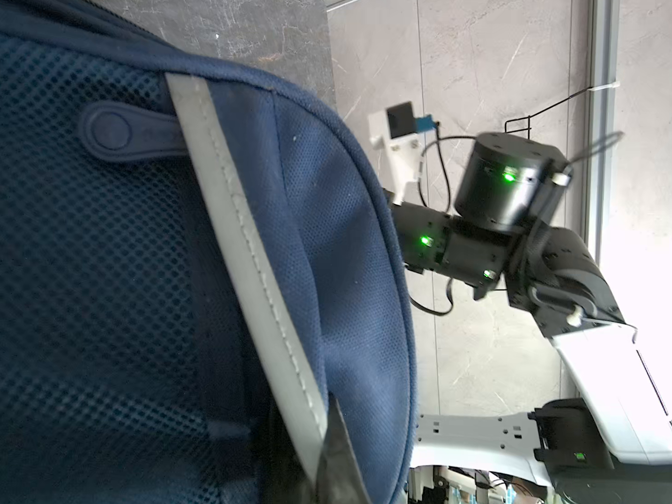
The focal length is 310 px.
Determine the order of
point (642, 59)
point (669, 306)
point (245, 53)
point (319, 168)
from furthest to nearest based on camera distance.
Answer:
1. point (669, 306)
2. point (642, 59)
3. point (245, 53)
4. point (319, 168)

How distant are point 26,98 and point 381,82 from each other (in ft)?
2.435

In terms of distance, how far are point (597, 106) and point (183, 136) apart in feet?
2.382

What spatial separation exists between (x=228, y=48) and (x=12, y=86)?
36.8 cm

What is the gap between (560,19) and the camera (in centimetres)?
56.8

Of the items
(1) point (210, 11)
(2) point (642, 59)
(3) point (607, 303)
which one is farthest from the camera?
(2) point (642, 59)

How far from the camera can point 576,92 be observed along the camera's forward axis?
1.911ft

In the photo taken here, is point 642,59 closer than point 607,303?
No

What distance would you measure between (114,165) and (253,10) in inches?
17.78

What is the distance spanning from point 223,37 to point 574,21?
2.002 feet

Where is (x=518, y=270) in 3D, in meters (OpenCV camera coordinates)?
(0.150, 0.014, 0.266)

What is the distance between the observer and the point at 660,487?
12.32 inches

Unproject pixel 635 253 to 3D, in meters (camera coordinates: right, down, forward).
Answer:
(0.556, 0.002, 0.615)

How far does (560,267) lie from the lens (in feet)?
0.836

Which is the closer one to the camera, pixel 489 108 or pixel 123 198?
pixel 123 198

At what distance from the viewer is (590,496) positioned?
348 millimetres

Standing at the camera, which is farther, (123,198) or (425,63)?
(425,63)

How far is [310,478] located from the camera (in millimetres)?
62

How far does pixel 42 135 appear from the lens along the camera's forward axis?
5.9 cm

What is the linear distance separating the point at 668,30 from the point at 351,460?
0.798 meters

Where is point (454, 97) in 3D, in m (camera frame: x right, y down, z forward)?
(0.248, -0.306, 0.659)

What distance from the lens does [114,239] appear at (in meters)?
0.066

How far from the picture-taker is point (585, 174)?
1.967 feet
